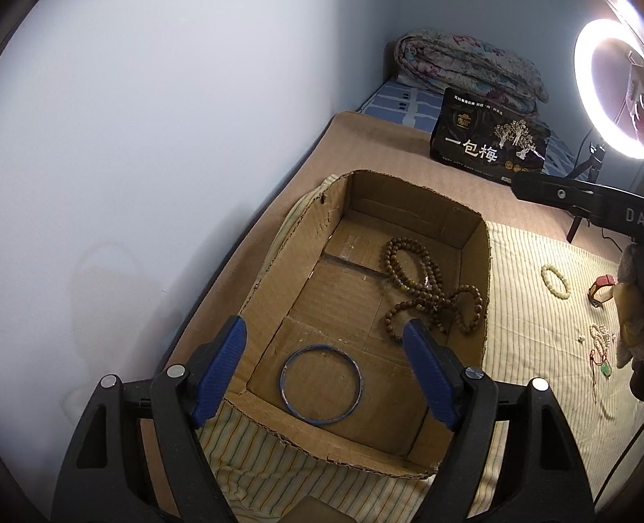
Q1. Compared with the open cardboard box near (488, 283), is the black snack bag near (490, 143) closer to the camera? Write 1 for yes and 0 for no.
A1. 0

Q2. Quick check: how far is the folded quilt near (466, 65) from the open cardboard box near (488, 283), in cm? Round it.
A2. Approximately 107 cm

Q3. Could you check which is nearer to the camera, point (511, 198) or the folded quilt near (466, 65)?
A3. Point (511, 198)

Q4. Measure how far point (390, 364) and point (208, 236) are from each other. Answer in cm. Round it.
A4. Approximately 23 cm

